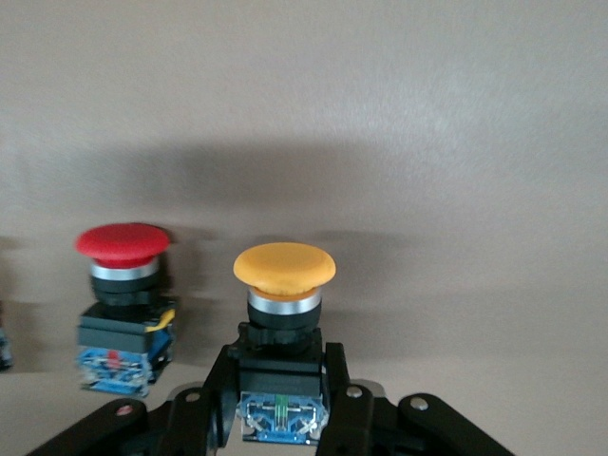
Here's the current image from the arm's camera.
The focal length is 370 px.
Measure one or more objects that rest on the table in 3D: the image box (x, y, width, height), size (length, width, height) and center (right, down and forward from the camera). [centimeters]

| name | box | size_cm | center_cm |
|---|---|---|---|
| red push button | [75, 223, 94, 46] | [3.5, 1.5, 3.2] | [-8.3, 0.8, 17.5] |

